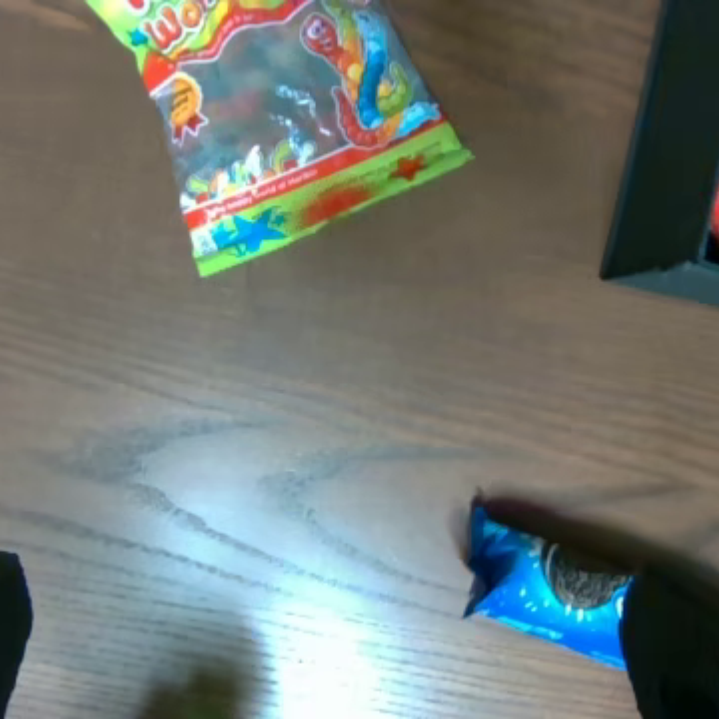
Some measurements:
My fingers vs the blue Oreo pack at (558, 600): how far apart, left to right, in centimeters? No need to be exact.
right 11 centimeters
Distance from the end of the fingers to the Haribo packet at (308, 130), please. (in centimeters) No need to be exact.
25 centimeters
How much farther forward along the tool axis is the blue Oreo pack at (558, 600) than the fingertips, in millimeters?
148 millimeters
